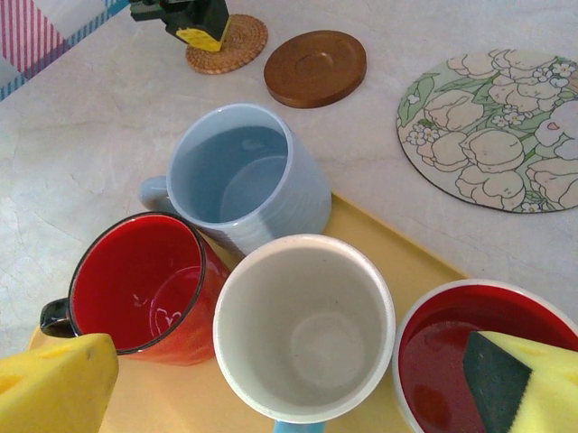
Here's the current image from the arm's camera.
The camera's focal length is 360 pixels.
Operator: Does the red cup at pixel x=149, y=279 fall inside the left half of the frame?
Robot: Yes
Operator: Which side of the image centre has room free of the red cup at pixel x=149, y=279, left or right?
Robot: Right
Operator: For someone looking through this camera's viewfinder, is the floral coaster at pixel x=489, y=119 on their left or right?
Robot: Right
